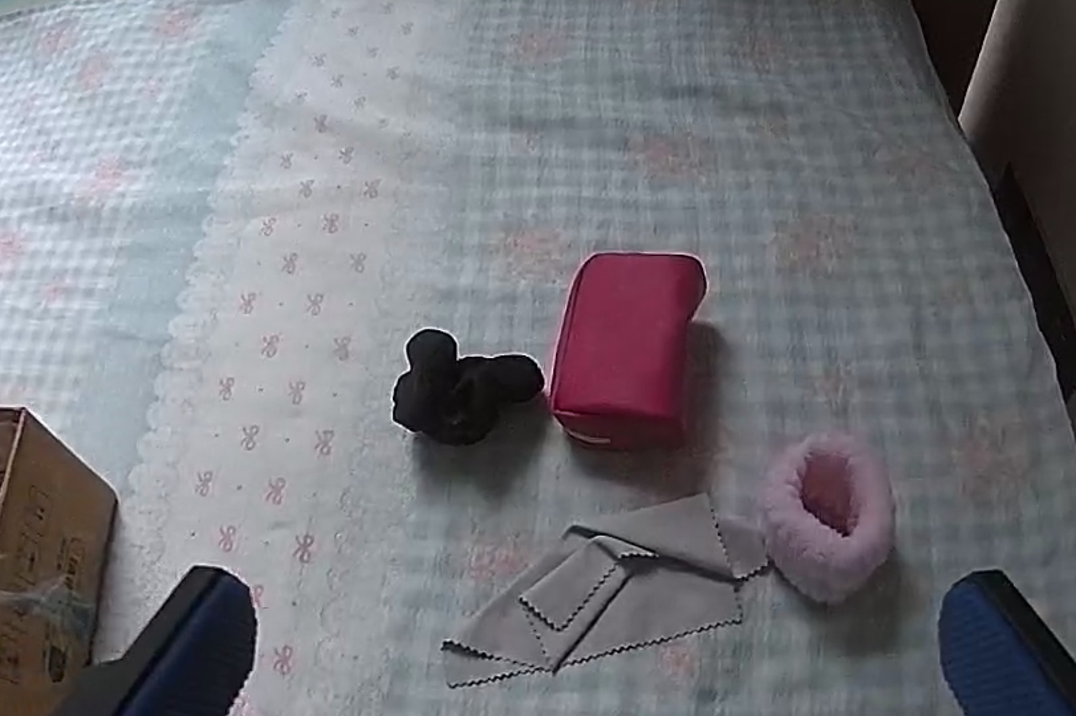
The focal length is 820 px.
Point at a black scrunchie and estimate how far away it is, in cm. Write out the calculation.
Location: (465, 386)
Edge pixels: (401, 375), (513, 408)
Size in the image = √((513 − 401)² + (408 − 375)²) = 117 px
True size ≈ 5.9 cm
Distance from the camera = focal length × true size / size in the image = 820 × 5.9 / 117 = 41.4 cm
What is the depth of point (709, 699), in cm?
34.6
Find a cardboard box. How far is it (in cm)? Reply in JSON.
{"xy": [40, 542], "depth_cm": 33.8}
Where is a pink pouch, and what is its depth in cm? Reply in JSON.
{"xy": [630, 350], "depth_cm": 40.0}
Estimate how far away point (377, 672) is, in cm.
36.4
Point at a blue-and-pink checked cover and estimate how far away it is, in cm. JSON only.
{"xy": [458, 131], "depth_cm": 55.2}
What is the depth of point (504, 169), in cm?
53.0
